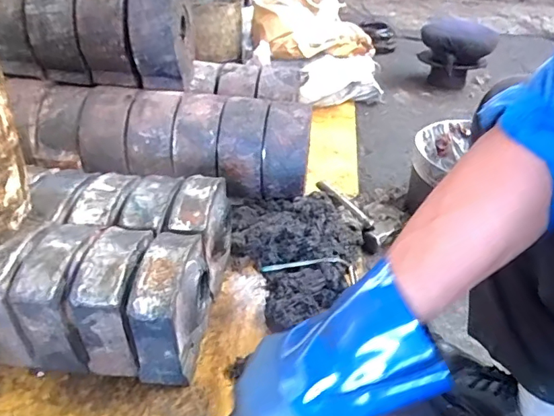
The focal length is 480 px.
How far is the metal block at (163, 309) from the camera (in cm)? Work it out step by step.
Opposite edges: (184, 234), (152, 384)
Actual size ≈ 22.9 cm
Size in the image = √((184 - 152)² + (384 - 234)²) = 153 px
Depth = focal length × actual size / size in the image = 480 × 22.9 / 153 = 71.8 cm
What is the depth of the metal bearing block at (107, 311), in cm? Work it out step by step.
Opposite edges: (114, 226), (98, 375)
Actual size ≈ 22.3 cm
Size in the image = √((114 - 98)² + (375 - 226)²) = 150 px
Depth = focal length × actual size / size in the image = 480 × 22.3 / 150 = 71.4 cm
